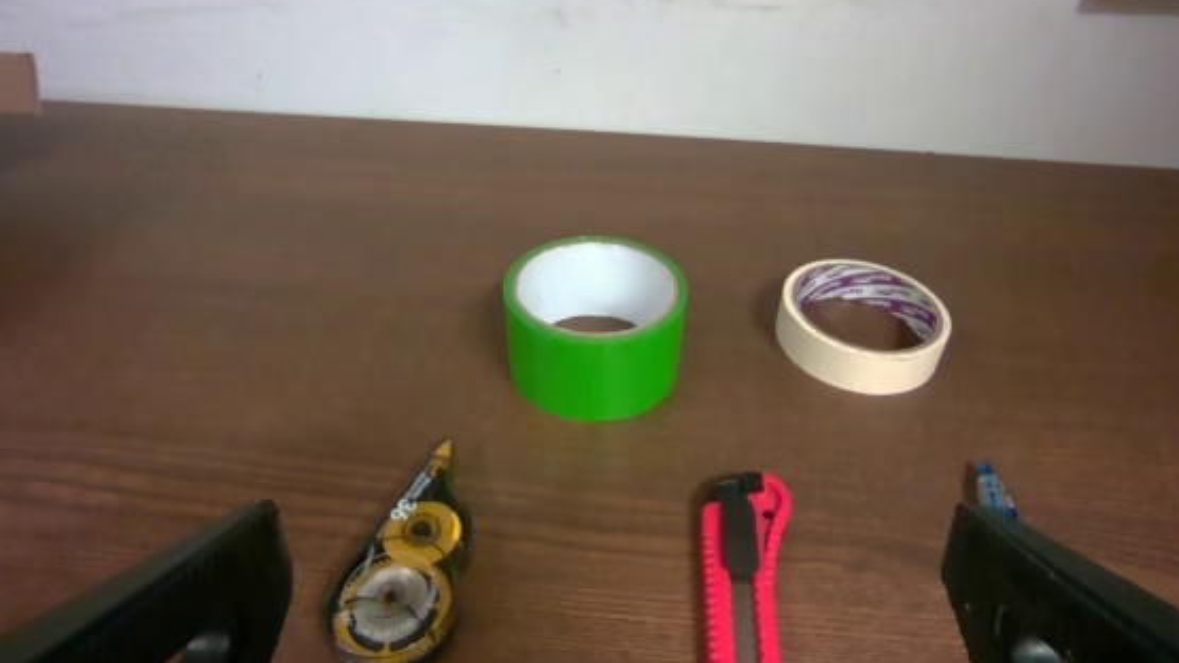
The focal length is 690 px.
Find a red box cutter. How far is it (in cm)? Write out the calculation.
Position in the image: (744, 517)
Edge pixels: (704, 570), (774, 570)
Span in pixels = 774 − 704 = 70 px
Actual span ≈ 2.7 cm
Distance from the camera = focal length × actual span ÷ span in pixels = 690 × 2.7 ÷ 70 = 26.6 cm
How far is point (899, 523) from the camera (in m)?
0.292
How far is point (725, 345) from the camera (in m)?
0.383
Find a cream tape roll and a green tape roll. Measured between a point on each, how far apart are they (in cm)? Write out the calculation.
Cream tape roll: at (876, 372), depth ≈ 34.8 cm
Green tape roll: at (593, 375), depth ≈ 31.4 cm
Gap across the image ≈ 14.1 cm
Depth gap = 34.8 − 31.4 = 3.4 cm
Total distance = √(gap across the image² + depth gap²) = √(14.1² + 3.4²) = 14.5 cm
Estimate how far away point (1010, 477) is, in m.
0.315
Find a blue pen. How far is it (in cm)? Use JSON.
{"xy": [995, 487], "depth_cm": 30.0}
